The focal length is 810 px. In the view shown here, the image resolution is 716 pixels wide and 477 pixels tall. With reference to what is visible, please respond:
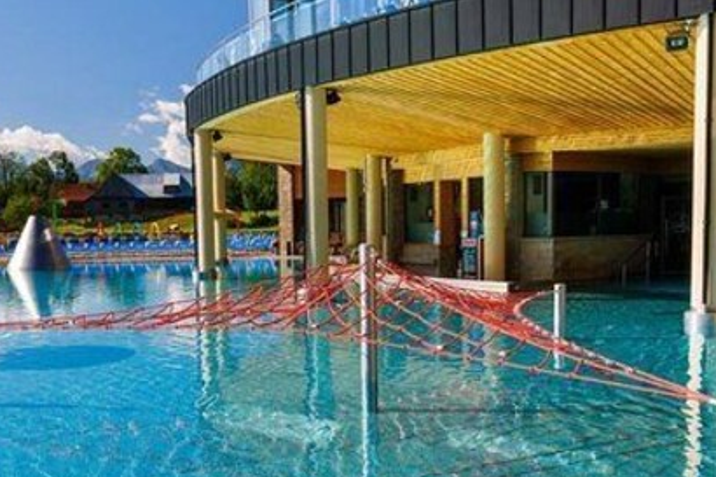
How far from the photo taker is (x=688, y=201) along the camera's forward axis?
2776 centimetres

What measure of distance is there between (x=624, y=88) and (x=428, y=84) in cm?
425

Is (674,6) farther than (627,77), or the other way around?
(627,77)

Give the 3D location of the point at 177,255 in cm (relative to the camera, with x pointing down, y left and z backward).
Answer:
(96, 966, -4294)

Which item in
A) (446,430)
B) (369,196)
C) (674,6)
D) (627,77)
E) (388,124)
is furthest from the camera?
(369,196)

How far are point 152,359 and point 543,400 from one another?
21.5ft

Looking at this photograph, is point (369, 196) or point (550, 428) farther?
point (369, 196)

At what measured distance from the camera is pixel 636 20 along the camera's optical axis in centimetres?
1346

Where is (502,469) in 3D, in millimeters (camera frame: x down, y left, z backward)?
(2048, -1274, -7111)

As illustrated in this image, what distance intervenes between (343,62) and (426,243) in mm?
13966

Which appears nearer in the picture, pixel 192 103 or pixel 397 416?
pixel 397 416

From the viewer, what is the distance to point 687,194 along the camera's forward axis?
27.8m

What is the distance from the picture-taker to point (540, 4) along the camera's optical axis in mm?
14321

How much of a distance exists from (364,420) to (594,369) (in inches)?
167

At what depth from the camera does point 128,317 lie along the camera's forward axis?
14.0 meters

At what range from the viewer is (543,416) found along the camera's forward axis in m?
8.96

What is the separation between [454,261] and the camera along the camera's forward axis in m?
29.8

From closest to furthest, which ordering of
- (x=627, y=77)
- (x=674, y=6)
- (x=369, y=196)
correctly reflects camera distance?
1. (x=674, y=6)
2. (x=627, y=77)
3. (x=369, y=196)

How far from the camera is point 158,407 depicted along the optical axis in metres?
9.65

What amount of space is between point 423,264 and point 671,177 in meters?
9.08

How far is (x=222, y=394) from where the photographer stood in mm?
10429

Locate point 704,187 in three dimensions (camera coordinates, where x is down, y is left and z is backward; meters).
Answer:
(-0.81, -5.67, -13.59)

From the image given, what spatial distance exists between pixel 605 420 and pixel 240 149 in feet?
83.1
